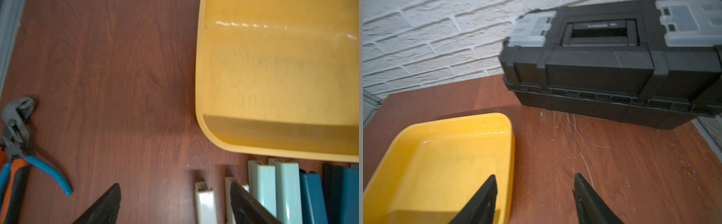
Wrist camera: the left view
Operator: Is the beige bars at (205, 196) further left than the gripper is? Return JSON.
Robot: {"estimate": false}
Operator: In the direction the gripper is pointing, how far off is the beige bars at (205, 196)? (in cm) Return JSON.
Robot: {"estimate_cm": 4.6}
